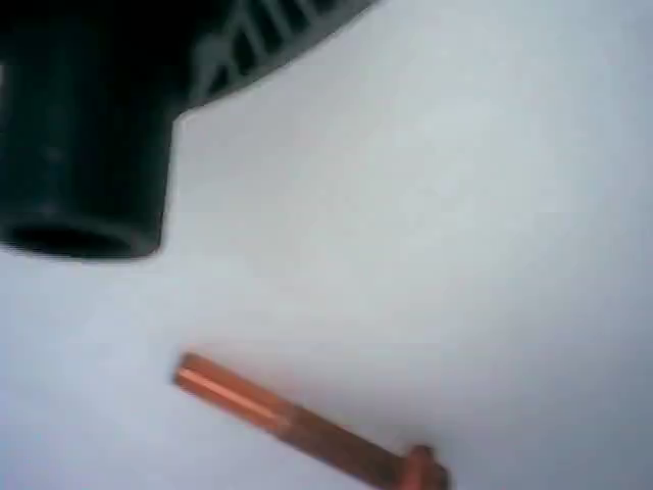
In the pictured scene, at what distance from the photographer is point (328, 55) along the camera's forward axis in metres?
0.103

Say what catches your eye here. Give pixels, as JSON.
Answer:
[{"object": "black sleeve", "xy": [86, 142]}]
